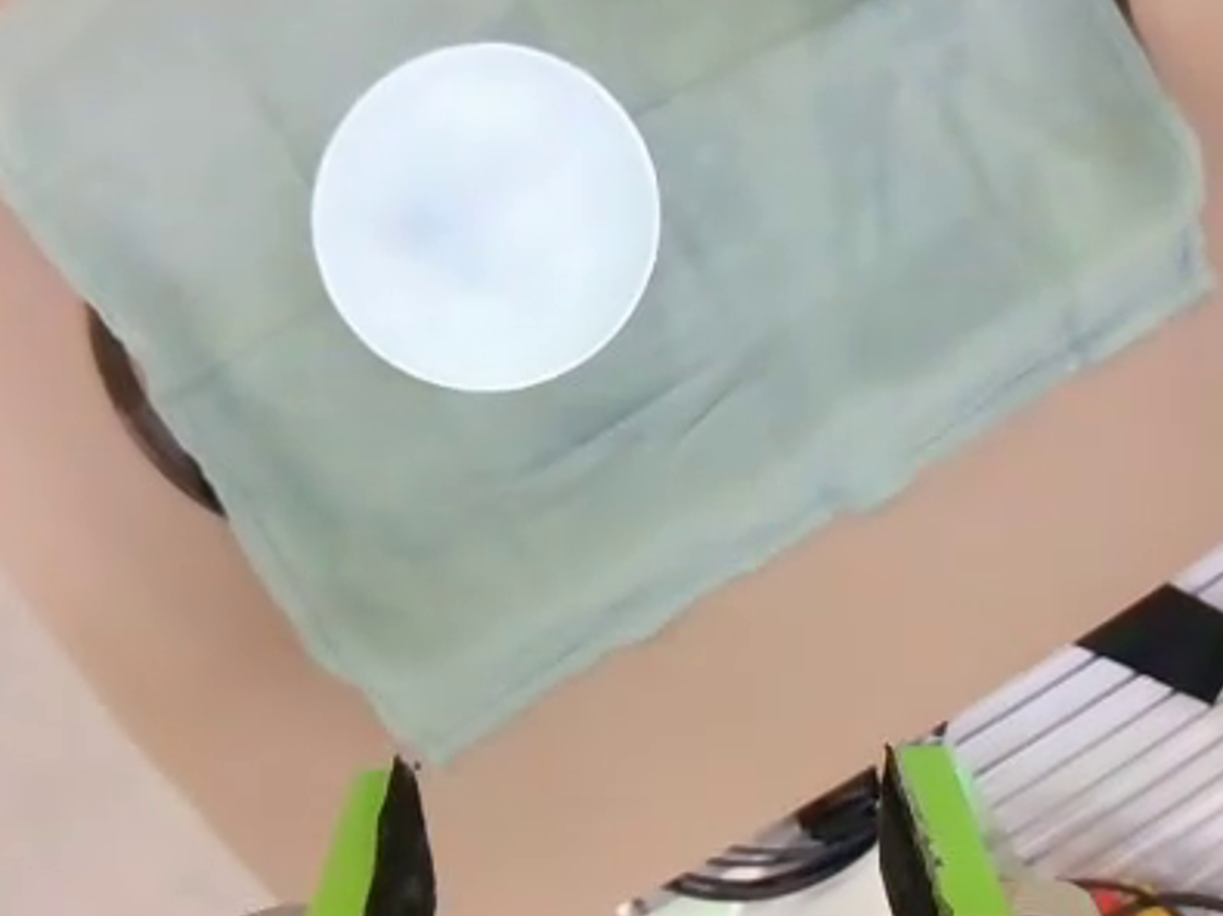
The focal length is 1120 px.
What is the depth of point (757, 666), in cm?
48.4
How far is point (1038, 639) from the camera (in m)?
0.502
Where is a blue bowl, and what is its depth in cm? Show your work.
Position in the image: (484, 215)
Opposite edges: (484, 44), (484, 391)
Size in the image = 391 − 44 = 347 px
Real size ≈ 11.6 cm
Depth = focal length × real size ÷ size in the image = 1120 × 11.6 ÷ 347 = 37.4 cm
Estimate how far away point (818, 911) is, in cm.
63.1
